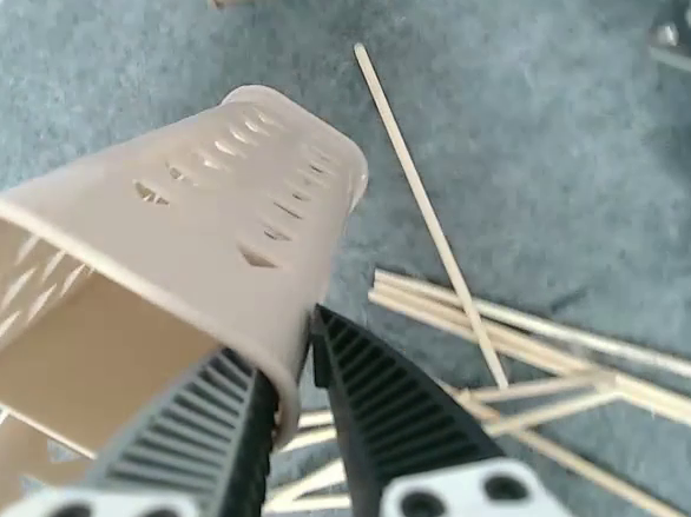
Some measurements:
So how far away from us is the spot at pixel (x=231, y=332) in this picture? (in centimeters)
around 11.0cm
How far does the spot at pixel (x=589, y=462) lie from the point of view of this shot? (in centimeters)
around 26.5cm
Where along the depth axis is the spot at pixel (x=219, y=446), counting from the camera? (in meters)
around 0.091m
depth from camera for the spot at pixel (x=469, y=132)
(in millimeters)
around 284mm
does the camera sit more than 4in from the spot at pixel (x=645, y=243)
yes
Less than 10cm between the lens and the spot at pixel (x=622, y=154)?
no
